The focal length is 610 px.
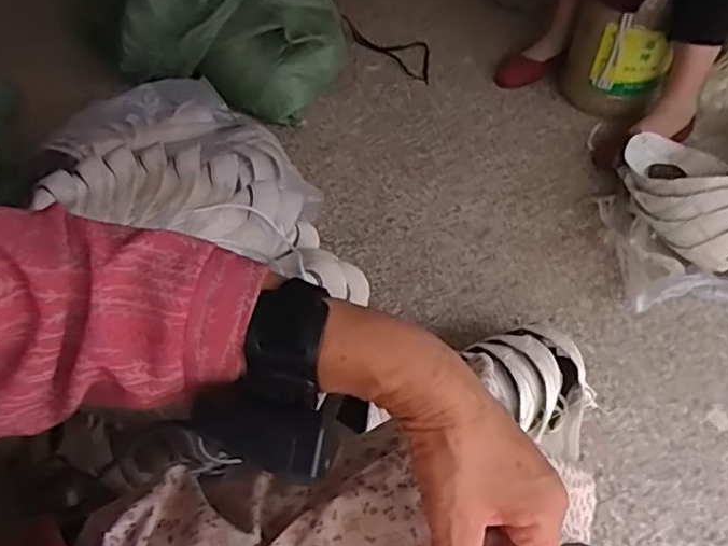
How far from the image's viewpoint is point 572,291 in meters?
1.018

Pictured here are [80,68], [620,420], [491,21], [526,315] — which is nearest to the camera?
[620,420]

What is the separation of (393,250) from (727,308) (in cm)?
55.3

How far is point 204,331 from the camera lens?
0.287 m

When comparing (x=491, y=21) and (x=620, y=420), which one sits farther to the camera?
(x=491, y=21)

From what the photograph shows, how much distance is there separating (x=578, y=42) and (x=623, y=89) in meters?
0.126

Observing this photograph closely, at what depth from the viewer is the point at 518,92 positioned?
1276 mm

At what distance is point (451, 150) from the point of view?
1186 mm

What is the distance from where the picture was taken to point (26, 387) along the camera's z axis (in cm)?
28.4

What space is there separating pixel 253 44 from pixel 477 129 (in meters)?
0.454

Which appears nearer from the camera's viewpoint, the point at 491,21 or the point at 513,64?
the point at 513,64

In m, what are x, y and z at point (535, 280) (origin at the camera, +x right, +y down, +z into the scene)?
(0.287, 0.013, 1.032)

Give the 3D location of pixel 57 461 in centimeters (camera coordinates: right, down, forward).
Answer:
(-31.7, 19.5, 62.2)

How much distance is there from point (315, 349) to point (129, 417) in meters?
0.470

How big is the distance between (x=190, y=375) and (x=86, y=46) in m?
1.116

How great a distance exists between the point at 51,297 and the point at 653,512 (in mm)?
805

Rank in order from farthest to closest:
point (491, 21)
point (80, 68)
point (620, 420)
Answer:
point (491, 21), point (80, 68), point (620, 420)

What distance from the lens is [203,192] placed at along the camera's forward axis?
0.772 metres

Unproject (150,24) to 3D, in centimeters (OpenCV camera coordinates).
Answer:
(-38.0, -44.1, 109.0)

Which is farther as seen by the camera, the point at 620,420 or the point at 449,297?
the point at 449,297

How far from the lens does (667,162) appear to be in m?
1.146

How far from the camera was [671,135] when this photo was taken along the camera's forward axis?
3.885ft

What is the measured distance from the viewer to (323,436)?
28.2cm
